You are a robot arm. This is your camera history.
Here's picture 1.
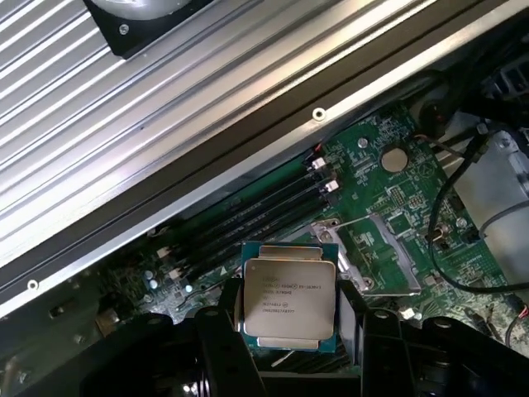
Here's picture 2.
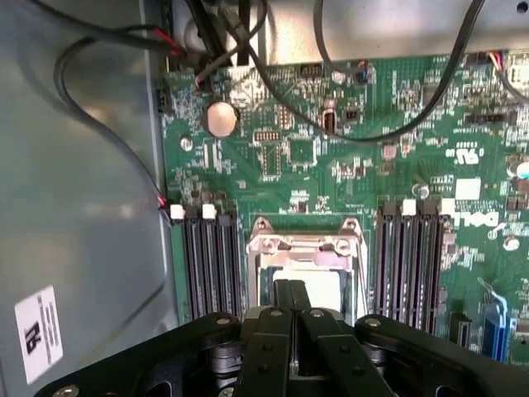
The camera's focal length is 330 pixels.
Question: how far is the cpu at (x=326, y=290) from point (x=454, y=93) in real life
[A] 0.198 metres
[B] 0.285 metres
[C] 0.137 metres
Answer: C

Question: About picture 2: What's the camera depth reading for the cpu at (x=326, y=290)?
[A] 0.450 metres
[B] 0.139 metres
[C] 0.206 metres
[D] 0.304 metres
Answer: C

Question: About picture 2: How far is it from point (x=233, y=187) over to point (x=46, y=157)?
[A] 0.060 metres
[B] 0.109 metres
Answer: B

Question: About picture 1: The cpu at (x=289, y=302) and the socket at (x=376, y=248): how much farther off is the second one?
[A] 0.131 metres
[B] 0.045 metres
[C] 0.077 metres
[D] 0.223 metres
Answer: A

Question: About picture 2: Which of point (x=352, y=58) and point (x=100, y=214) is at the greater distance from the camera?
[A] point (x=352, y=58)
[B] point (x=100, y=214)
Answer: A

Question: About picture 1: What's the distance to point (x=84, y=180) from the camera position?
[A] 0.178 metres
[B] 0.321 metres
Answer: B

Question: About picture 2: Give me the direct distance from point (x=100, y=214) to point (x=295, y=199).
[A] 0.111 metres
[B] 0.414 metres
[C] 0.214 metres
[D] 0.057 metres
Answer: A

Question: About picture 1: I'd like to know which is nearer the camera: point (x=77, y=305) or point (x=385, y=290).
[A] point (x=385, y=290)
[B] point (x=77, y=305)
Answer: B

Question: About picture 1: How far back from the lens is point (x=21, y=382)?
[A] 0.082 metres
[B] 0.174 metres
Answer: B

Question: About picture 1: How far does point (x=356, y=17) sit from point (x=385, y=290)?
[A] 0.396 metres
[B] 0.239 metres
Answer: B

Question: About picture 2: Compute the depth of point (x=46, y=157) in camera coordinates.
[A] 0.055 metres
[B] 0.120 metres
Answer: B

